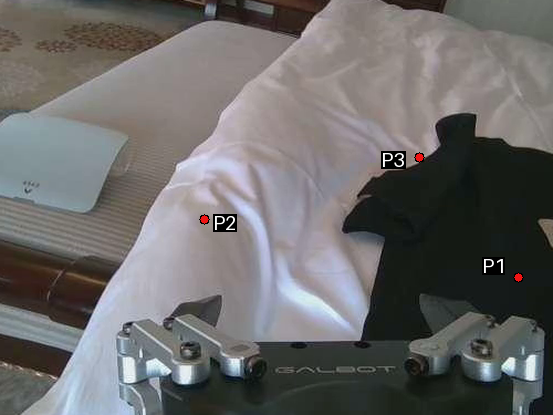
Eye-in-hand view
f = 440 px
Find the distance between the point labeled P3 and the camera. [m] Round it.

0.57 meters

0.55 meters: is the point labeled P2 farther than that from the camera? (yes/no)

no

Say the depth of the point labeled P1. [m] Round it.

0.38 meters

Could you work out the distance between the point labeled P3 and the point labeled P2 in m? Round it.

0.34 meters

